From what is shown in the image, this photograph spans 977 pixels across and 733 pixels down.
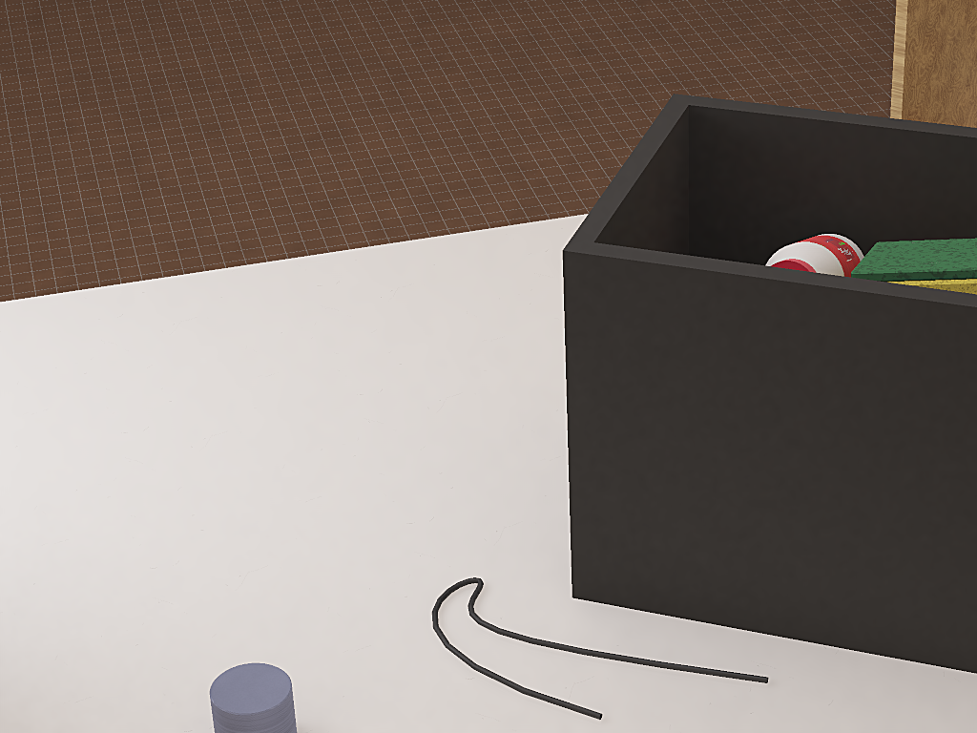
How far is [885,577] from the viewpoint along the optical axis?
4.006 ft

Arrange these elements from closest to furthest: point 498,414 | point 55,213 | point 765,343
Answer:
point 765,343 < point 498,414 < point 55,213

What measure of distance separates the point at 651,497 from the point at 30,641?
0.35 m

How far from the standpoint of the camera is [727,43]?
3595 millimetres

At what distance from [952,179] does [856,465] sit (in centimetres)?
20.2

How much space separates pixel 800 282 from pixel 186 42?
2.65 metres

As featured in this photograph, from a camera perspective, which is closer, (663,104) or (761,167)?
(761,167)

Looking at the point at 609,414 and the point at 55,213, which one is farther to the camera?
the point at 55,213

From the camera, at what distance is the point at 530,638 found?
4.157 ft

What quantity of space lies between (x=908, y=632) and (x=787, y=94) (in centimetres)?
226.9

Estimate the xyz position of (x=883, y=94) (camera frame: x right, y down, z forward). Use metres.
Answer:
(0.579, -0.399, 3.412)

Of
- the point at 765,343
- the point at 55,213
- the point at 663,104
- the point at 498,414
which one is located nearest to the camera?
the point at 765,343

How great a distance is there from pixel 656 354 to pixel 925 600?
193 mm

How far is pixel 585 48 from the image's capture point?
11.816 feet

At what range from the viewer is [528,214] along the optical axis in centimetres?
312.9

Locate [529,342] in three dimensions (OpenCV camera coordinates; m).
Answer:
(0.027, -0.016, 1.548)

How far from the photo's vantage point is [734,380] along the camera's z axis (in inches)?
46.96

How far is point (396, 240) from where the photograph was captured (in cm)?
308.1

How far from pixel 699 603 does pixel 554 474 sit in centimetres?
16.9

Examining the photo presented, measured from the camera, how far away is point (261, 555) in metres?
1.35

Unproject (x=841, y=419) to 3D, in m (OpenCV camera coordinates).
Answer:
(0.179, 0.027, 1.182)

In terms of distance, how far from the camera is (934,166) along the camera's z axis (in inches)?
51.20
